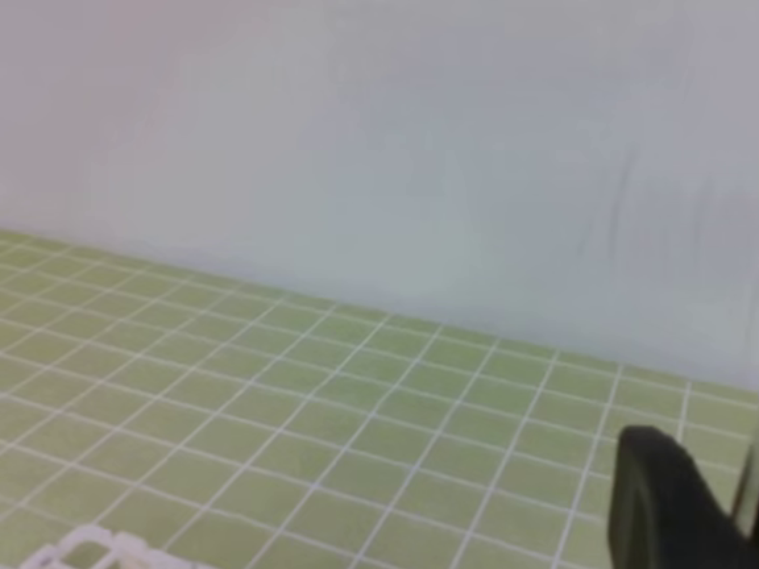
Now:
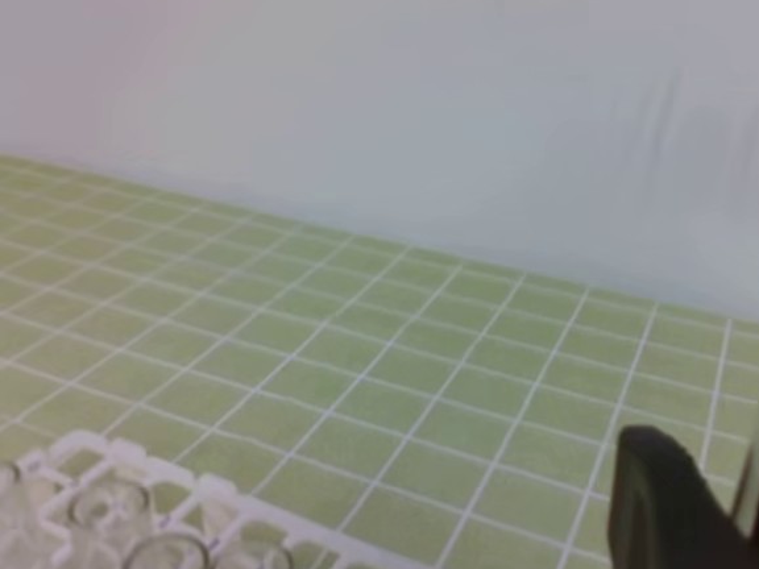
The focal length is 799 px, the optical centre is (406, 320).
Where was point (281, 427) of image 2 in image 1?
[270, 503]
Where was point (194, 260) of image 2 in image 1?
[185, 333]
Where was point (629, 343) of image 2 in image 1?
[595, 406]
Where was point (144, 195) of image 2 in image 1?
[136, 267]
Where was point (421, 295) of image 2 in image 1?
[400, 364]
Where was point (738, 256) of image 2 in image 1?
[695, 322]
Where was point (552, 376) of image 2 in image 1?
[524, 442]
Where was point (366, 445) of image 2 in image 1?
[350, 519]
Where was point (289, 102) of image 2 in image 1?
[273, 181]
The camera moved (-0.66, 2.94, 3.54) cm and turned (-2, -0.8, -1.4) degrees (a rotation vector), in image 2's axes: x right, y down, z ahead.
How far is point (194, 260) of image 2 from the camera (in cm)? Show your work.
Match in image 1: (185, 333)
Lens distortion: small
With the camera's turn undone = (185, 333) rotated by (2, 0.8, 1.4) degrees = (197, 300)
Shift in y = 300 - 260 = 40 px
Pixels from centre = 300 - 320 = -20 px
Depth = (focal length * move down - pixels from centre * move ahead) / shift = (799 * 2.94 - (-20) * 3.54) / 40 = (2349.06 - (-70.8)) / 40 = 2419.86 / 40 = 60.5 cm
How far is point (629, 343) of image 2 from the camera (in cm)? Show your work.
Match in image 1: (595, 406)
Lens distortion: small
With the camera's turn undone = (595, 406) rotated by (2, 0.8, 1.4) degrees = (604, 383)
Shift in y = 383 - 343 = 40 px
Pixels from centre = 383 - 320 = 63 px
Depth = (focal length * move down - pixels from centre * move ahead) / shift = (799 * 2.94 - 63 * 3.54) / 40 = (2349.06 - 223.02) / 40 = 2126.04 / 40 = 53.2 cm
